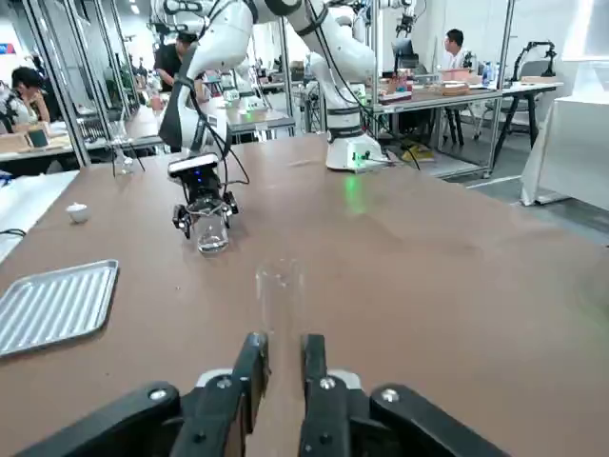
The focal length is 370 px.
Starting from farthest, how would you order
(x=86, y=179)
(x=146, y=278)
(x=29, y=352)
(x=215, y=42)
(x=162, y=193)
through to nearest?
(x=86, y=179)
(x=162, y=193)
(x=215, y=42)
(x=146, y=278)
(x=29, y=352)

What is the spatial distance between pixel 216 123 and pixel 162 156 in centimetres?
96.9

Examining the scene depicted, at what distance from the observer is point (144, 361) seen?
0.524 m

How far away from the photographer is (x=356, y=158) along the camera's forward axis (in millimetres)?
1275

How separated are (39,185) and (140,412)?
1.740 meters

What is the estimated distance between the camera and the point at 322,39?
1037 mm

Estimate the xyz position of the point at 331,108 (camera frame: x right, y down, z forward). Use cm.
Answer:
(8.5, -41.8, 122.5)

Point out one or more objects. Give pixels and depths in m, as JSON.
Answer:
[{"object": "test tube", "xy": [277, 296], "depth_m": 0.142}]

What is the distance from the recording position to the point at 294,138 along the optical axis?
1.863 m

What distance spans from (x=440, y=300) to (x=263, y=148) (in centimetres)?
129.5

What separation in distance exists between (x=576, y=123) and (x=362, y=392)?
9.681 feet

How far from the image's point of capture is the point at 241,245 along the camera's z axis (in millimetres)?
831

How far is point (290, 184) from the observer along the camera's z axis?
1.194m

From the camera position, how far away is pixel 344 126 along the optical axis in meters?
1.243

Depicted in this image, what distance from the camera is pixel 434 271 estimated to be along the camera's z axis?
26.50 inches

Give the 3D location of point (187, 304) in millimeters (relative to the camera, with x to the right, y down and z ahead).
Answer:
(-206, 123, 644)

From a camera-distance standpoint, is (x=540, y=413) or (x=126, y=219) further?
(x=126, y=219)

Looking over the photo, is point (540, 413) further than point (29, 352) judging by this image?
No
